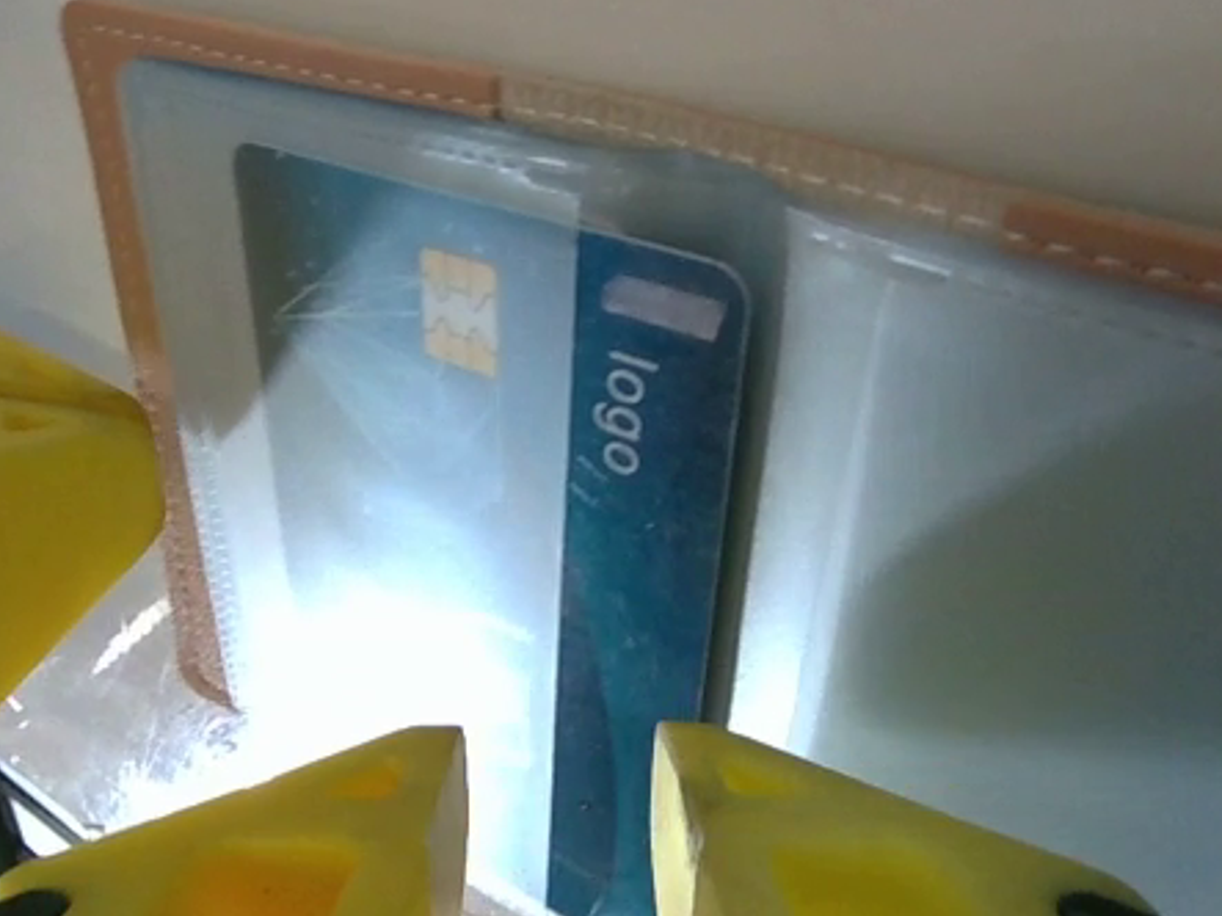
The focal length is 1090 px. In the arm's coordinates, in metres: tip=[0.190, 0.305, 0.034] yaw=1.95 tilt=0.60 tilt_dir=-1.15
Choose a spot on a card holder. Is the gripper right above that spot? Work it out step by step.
Card holder: pixel (1215, 255)
Where the gripper would land: (652, 677)
Error right in the image: about 0.035 m
Error up in the image: about 0.050 m
Image right, in the arm's axes = (cos(yaw), sin(yaw)) = (cos(1.95), sin(1.95)) = (-0.370, 0.929)
Image up, in the arm's axes = (-sin(yaw), cos(yaw)) = (-0.929, -0.370)
Move = error right * image right + error up * image up = 0.035 * (-0.370, 0.929) + 0.050 * (-0.929, -0.370) = (-0.059, 0.014) m
Goal = tip + move = (0.190, 0.305) + (-0.059, 0.014) = (0.131, 0.319) m
Distance to move = sqrt((-0.059)^2 + 0.014^2) = 0.061 m
Lined up (within 0.02 m)? 0.061 >= 0.02, so no
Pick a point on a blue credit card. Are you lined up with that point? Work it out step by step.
Blue credit card: pixel (641, 558)
Where the gripper would land: (652, 677)
Error right in the image: about -0.002 m
Error up in the image: about 0.014 m
Image right, in the arm's axes = (cos(yaw), sin(yaw)) = (cos(1.95), sin(1.95)) = (-0.370, 0.929)
Image up, in the arm's axes = (-sin(yaw), cos(yaw)) = (-0.929, -0.370)
Move = error right * image right + error up * image up = -0.002 * (-0.370, 0.929) + 0.014 * (-0.929, -0.370) = (-0.012, -0.007) m
Goal = tip + move = (0.190, 0.305) + (-0.012, -0.007) = (0.178, 0.298) m
Distance to move = sqrt((-0.012)^2 + (-0.007)^2) = 0.014 m
Lined up (within 0.02 m)? 0.014 < 0.02, so yes
